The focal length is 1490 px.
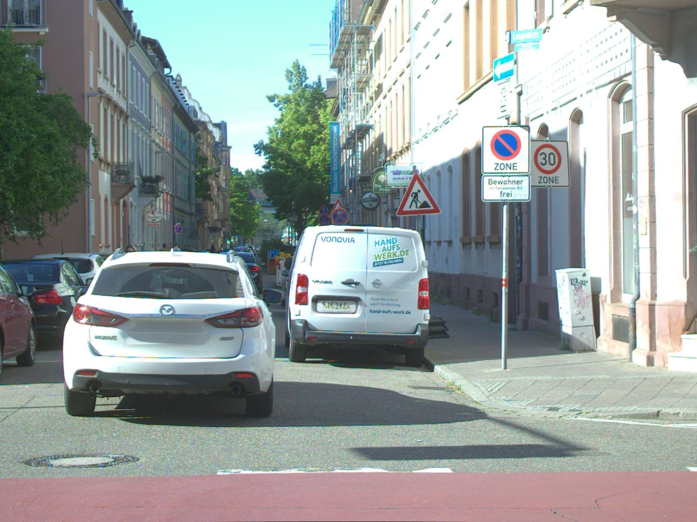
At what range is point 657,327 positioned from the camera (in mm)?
17666

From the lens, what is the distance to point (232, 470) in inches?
383

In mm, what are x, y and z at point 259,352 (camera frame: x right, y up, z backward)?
(-726, -741, -12154)

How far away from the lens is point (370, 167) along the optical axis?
198 feet

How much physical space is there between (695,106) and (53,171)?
1719cm

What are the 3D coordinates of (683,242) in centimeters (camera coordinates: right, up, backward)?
(389, 22, -1739)

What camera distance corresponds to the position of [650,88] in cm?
1791

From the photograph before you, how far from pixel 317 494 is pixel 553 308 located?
1719 centimetres

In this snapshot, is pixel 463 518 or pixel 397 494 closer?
pixel 463 518

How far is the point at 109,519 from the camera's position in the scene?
787cm

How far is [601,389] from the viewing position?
52.2 feet

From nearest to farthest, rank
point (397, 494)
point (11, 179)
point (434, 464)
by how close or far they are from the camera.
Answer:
point (397, 494)
point (434, 464)
point (11, 179)

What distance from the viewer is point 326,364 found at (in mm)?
19962

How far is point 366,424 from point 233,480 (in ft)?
11.8

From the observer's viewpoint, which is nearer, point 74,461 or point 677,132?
point 74,461

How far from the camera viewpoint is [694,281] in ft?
56.6

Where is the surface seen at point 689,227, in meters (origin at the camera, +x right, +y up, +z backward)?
(3.93, 0.39, -17.27)

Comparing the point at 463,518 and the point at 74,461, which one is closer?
the point at 463,518

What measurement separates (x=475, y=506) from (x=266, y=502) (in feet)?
3.78

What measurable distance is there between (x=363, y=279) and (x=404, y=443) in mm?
8361

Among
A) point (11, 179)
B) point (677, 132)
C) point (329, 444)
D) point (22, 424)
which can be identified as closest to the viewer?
point (329, 444)

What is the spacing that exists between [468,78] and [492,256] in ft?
19.7

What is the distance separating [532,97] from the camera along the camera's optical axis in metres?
27.2
